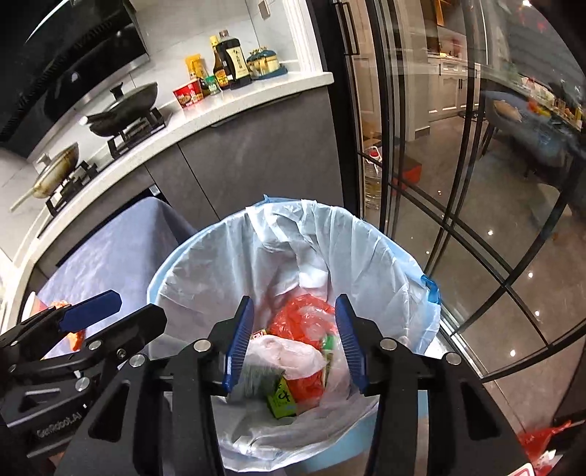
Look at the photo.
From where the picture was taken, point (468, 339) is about 66.6 centimetres away.
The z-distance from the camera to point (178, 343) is 19.7 centimetres.
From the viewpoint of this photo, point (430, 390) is 6.1 centimetres away.
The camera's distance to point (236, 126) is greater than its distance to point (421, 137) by 9.8 centimetres.
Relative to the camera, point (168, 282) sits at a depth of 21.9 centimetres.
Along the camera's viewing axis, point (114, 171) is 47.9 centimetres out.
